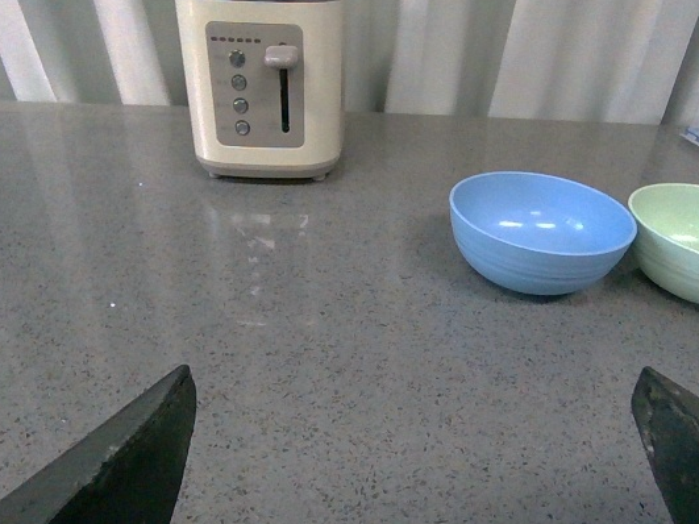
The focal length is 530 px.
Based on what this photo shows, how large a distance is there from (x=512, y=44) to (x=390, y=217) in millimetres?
403

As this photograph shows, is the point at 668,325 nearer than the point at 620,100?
Yes

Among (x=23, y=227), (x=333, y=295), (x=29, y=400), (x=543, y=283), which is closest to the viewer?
(x=29, y=400)

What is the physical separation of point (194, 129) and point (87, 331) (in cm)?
25.1

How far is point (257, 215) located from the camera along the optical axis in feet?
1.605

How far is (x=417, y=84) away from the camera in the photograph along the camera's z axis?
75.4 cm

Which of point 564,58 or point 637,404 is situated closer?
point 637,404

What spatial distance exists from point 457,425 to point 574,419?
0.066 m

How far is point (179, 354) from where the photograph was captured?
0.323 meters

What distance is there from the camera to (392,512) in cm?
23.4

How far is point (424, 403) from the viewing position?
29.2 cm

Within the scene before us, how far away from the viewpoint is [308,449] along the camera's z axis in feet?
0.862

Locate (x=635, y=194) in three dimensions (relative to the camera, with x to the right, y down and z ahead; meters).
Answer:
(0.227, -0.054, 0.411)

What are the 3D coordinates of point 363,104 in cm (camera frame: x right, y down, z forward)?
(2.2, -23.3, 78.5)

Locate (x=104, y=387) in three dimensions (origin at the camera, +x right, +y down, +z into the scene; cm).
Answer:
(-13.9, 7.1, 29.8)

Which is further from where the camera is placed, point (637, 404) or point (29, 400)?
point (29, 400)

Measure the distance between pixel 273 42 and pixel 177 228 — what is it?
18.1cm

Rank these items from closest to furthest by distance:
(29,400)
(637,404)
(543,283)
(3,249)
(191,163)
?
(637,404) < (29,400) < (543,283) < (3,249) < (191,163)

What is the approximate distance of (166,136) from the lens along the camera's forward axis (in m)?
0.678

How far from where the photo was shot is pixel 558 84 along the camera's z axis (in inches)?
30.39

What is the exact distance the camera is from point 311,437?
269 millimetres

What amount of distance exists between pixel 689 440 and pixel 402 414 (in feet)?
0.689

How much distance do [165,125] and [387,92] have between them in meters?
0.314
